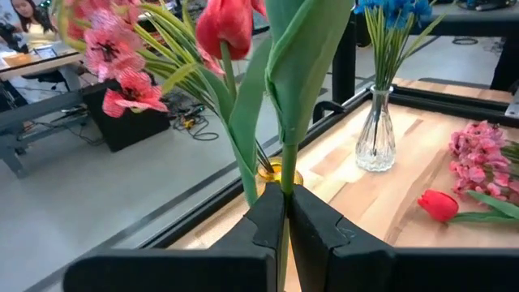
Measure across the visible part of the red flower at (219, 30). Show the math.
True span ≈ 3.2 cm
Edge pixels: (195, 30), (252, 30)
Span in the image = 252 - 195 = 57 px
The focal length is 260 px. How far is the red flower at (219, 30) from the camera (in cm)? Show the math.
Distance = focal length × true span / span in the image = 260 × 3.2 / 57 = 14.6 cm
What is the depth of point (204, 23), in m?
0.141
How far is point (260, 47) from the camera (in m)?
0.140
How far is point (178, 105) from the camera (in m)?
3.153
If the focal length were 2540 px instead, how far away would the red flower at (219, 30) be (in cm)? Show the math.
Distance = focal length × true span / span in the image = 2540 × 3.2 / 57 = 142.6 cm
